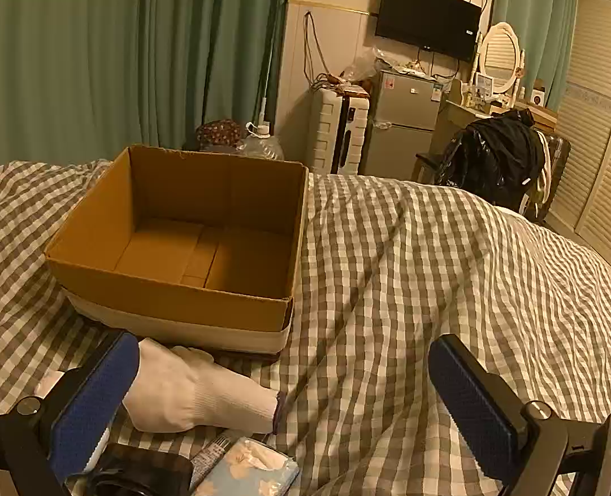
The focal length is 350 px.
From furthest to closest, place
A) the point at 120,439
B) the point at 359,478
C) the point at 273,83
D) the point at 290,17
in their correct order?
the point at 273,83
the point at 290,17
the point at 120,439
the point at 359,478

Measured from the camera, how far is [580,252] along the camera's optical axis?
0.56m

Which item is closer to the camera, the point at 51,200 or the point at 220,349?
the point at 220,349

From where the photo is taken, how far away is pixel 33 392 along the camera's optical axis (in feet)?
0.70

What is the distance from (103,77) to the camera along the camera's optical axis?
137.4 centimetres

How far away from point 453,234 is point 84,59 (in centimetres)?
156.2

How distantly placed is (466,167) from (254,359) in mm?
1328

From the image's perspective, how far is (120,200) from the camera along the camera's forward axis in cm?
36.8

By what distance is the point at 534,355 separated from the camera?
282 millimetres

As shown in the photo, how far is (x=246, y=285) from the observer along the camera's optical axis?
384mm

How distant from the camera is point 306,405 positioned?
0.29 meters

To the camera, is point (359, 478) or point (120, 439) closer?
point (359, 478)

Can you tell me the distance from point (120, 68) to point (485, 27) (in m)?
2.45

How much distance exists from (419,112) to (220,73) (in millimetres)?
1307

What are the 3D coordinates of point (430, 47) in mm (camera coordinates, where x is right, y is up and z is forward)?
(856, 1325, 1934)

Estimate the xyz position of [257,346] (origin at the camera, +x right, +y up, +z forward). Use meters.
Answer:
(-0.042, -0.089, 0.302)

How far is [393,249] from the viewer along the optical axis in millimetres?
389

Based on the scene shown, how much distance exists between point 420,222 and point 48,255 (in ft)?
1.35

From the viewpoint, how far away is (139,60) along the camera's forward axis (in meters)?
1.78

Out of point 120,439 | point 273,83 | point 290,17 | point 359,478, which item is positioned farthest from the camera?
point 273,83

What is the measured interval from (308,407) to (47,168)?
0.48 metres

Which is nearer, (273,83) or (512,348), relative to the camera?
(512,348)

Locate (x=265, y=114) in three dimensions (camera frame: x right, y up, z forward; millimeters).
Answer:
(-259, 891, 2191)
